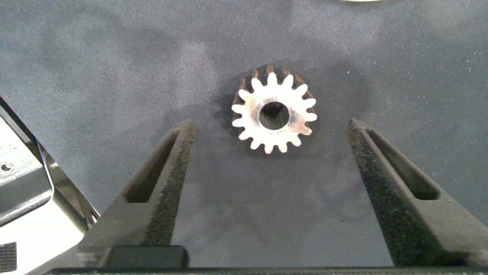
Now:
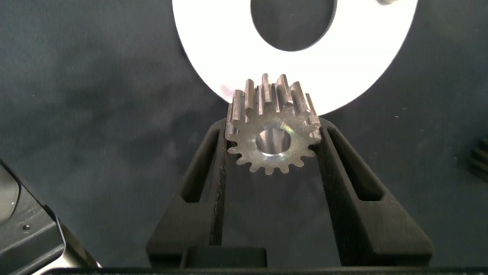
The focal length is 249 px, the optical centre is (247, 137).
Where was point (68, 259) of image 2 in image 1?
[57, 207]
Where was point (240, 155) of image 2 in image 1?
on the gripper
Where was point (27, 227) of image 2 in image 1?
[7, 167]
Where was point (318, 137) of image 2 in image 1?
on the gripper
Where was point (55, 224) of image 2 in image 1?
[41, 166]
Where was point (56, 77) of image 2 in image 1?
out of view
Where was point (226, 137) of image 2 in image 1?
on the gripper
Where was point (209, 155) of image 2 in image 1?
on the gripper
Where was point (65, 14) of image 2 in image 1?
out of view
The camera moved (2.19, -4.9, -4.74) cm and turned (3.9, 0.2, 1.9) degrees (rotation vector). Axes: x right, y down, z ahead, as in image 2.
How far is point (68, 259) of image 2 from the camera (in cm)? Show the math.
Match in image 1: (57, 207)
Lens distortion: small
Without the rotation = (57, 207) rotated by (-3.9, -0.2, -1.9) degrees = (54, 232)
Disparity in y = 232 - 259 = -27 px
Pixels from centre = 232 - 137 = 95 px
Depth = (focal length · move down - pixels from centre · move ahead) / disparity = (249 · (-4.9) - 95 · (-4.74)) / (-27) = (-1220.1 - (-450.3)) / (-27) = -769.8 / (-27) = 28.5 cm
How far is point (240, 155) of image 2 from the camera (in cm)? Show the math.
Match in image 1: it moves with the camera, so can't triangulate
Depth by eye ≈ 11.2 cm
